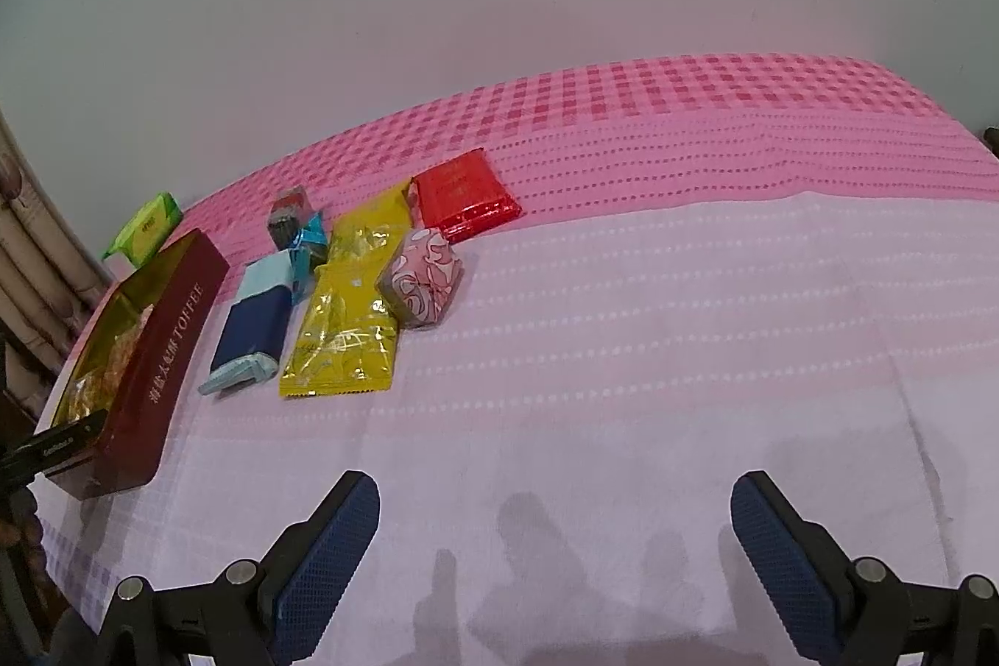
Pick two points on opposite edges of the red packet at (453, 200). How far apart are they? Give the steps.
Actual span ~ 5.6 cm
Edge pixels: (419, 216), (499, 181)
Span in the image = sqrt((499 - 419)**2 + (216 - 181)**2) = 87 px
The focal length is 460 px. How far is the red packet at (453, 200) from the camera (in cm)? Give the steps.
Distance from the camera = focal length * actual span / span in the image = 460 * 5.6 / 87 = 29.6 cm
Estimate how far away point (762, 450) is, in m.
0.151
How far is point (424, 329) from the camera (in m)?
0.227
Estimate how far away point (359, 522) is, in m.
0.091
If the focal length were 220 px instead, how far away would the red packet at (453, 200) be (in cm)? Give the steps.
Distance from the camera = focal length * actual span / span in the image = 220 * 5.6 / 87 = 14.2 cm
